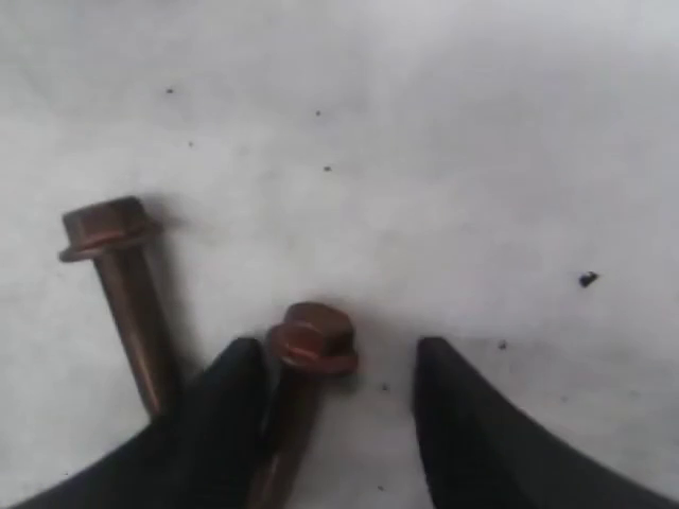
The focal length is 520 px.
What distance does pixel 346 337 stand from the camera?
11.4 centimetres

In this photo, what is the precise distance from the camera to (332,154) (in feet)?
0.39

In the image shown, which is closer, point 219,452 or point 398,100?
point 219,452

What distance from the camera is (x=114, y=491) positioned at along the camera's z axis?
0.06 meters

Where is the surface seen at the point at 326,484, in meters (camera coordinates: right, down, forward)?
(-0.003, 0.061, 0.127)

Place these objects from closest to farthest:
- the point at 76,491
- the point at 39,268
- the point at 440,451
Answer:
1. the point at 76,491
2. the point at 440,451
3. the point at 39,268

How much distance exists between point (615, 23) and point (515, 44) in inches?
0.89

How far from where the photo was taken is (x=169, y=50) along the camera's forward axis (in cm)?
11.4

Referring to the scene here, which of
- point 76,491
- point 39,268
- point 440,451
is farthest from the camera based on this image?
point 39,268

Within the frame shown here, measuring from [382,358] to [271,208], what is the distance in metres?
0.04

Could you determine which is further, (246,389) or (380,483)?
(380,483)

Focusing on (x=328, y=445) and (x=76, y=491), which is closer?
(x=76, y=491)

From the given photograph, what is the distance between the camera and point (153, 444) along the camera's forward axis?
0.244ft

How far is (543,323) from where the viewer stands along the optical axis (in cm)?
12.3

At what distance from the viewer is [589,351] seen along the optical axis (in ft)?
0.41

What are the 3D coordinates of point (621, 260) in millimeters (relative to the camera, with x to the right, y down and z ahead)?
(66, 7, 122)

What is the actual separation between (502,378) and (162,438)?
3.18 inches

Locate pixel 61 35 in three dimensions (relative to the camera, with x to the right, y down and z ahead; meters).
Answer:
(-0.060, -0.042, 0.113)

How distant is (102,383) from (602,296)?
0.12 m

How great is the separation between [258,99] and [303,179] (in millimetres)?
20

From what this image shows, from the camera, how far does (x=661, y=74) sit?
0.12 m

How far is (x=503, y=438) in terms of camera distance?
0.08 m
